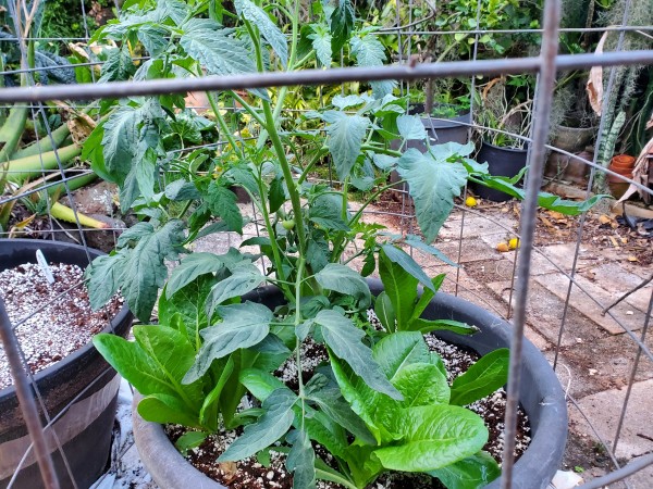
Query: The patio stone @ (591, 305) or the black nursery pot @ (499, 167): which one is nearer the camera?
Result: Looking at the patio stone @ (591, 305) and the black nursery pot @ (499, 167), what sits nearer the lens is the patio stone.
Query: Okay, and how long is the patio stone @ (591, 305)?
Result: Judging from the image, the patio stone @ (591, 305) is about 29 cm long.
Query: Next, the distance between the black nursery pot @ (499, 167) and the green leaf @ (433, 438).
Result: The Euclidean distance from the black nursery pot @ (499, 167) to the green leaf @ (433, 438) measures 173 cm.
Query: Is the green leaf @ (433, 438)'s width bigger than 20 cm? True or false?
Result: false
